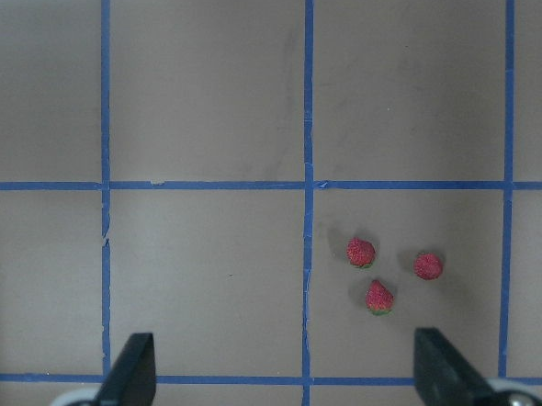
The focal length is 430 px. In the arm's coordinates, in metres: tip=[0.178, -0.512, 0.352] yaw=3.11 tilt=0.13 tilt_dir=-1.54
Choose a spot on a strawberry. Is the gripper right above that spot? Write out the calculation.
Strawberry: pixel (379, 298)
Where the gripper would land: (265, 243)
Error right in the picture ≈ 0.129 m
Error up in the picture ≈ -0.062 m
Picture right, in the arm's axes = (cos(yaw), sin(yaw)) = (cos(3.11), sin(3.11)) = (-1.000, 0.032)
Picture up, in the arm's axes = (-sin(yaw), cos(yaw)) = (-0.032, -1.000)
Move = error right × picture right + error up × picture up = 0.129 × (-1.000, 0.032) + (-0.062) × (-0.032, -1.000) = (-0.127, 0.066) m
New position = tip + move = (0.178, -0.512) + (-0.127, 0.066) = (0.051, -0.446) m
Length of the move = √((-0.127)² + 0.066²) = 0.143 m
Lined up (within 0.02 m)? 0.143 ≥ 0.02, so no
